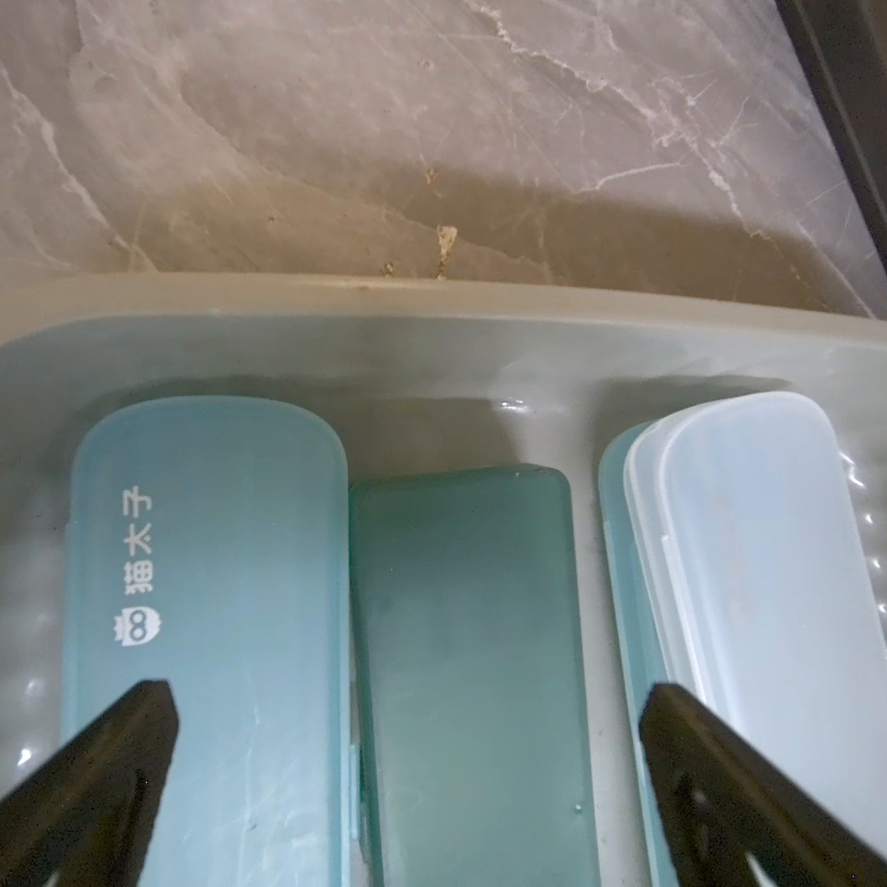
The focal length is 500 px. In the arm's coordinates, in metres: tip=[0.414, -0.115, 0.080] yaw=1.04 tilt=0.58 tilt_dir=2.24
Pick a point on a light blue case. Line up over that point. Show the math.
Light blue case: pixel (205, 537)
Going straight down, the gripper lands at: (359, 629)
Offset right in the picture ≈ -0.042 m
Offset up in the picture ≈ 0.026 m
Picture right, in the arm's axes = (cos(yaw), sin(yaw)) = (cos(1.04), sin(1.04)) = (0.506, 0.862)
Picture up, in the arm's axes = (-sin(yaw), cos(yaw)) = (-0.862, 0.506)
Move = offset right × picture right + offset up × picture up = -0.042 × (0.506, 0.862) + 0.026 × (-0.862, 0.506) = (-0.044, -0.023) m
Target = tip + move = (0.414, -0.115) + (-0.044, -0.023) = (0.370, -0.138) m
Distance to move = √((-0.044)² + (-0.023)²) = 0.050 m
Lined up to begin with (within 0.02 m)? 0.050 ≥ 0.02, so no
